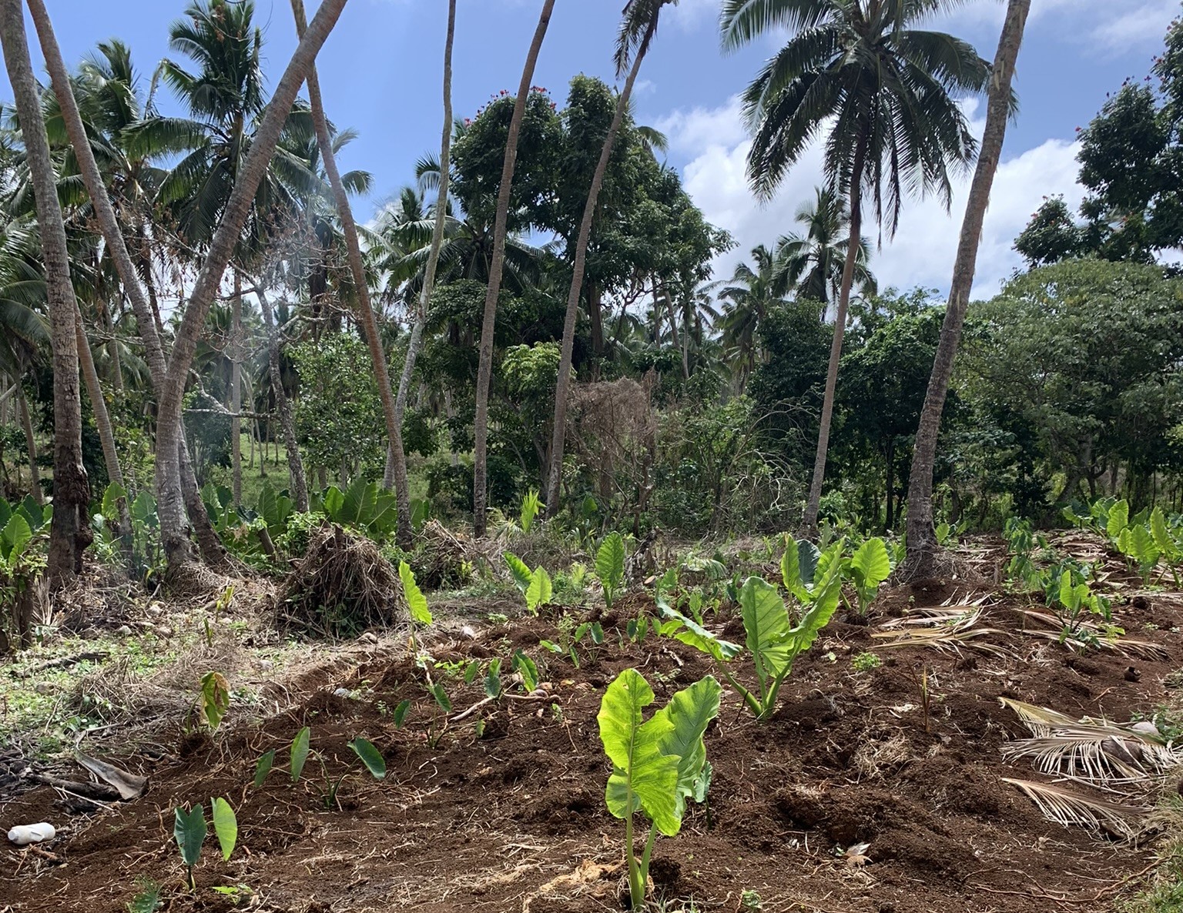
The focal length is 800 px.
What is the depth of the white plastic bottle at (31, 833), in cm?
342.4
